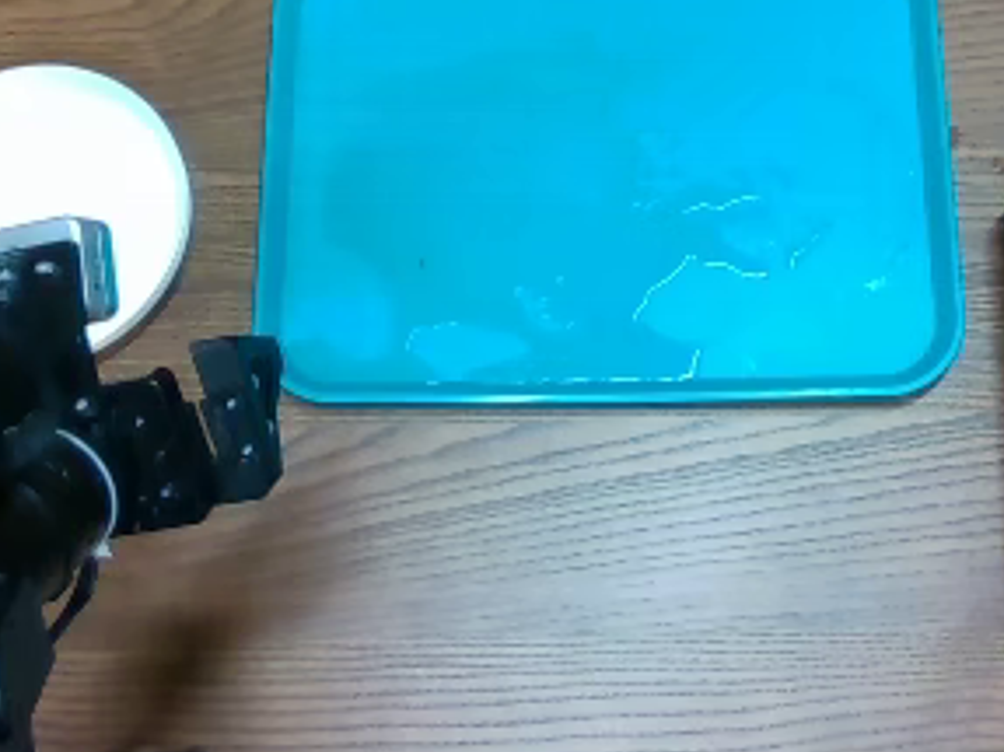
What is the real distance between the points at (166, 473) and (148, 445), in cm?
1.3
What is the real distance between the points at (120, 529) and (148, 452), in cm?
3.9
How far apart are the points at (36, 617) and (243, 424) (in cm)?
13.6
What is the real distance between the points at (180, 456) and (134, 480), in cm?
2.2
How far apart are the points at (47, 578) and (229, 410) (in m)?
0.100
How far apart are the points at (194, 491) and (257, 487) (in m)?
0.028
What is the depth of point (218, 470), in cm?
65.2
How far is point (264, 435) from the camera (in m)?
0.649
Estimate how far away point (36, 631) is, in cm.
52.0
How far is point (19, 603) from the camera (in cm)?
50.9
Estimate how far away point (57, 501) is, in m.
0.585
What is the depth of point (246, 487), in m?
0.651
